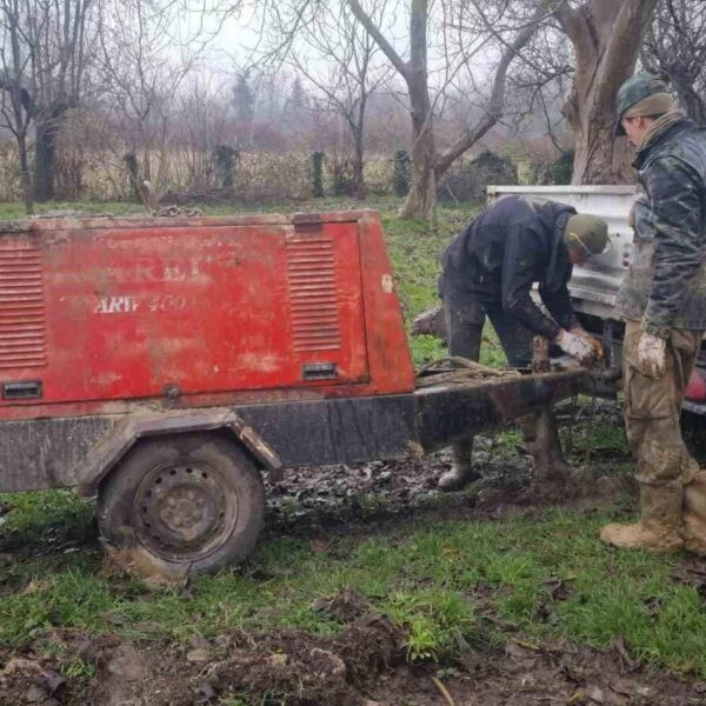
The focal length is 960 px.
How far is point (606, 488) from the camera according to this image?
559 centimetres

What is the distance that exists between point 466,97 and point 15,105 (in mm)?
19393

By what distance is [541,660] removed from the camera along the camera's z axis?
385 centimetres

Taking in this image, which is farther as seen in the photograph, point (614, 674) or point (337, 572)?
point (337, 572)

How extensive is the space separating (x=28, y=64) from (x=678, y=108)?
27.8 m

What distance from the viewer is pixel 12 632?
4.00 metres

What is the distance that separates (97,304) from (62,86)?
24.6 meters

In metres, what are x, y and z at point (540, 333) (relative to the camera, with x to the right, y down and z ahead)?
(1.11, -0.11, 5.66)

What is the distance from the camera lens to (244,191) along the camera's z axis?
85.7 feet

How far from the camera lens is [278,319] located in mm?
4766

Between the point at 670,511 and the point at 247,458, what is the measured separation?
84.2 inches

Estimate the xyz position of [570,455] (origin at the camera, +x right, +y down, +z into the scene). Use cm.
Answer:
(146, 69, 647)

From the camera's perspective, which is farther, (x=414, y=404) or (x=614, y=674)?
(x=414, y=404)

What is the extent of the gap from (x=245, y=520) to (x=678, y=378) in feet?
7.48

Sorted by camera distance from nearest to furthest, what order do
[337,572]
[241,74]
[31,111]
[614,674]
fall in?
[614,674] → [337,572] → [241,74] → [31,111]

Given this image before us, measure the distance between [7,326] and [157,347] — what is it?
27.3 inches

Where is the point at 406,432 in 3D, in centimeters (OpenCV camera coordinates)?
(28, 41, 497)

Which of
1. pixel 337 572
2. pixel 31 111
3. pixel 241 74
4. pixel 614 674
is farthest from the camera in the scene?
pixel 31 111

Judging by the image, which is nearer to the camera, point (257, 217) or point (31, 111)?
point (257, 217)

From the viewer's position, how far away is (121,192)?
82.8 feet

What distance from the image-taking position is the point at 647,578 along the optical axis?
445 centimetres

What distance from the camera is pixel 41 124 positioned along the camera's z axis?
83.2 ft

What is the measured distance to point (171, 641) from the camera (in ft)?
12.8
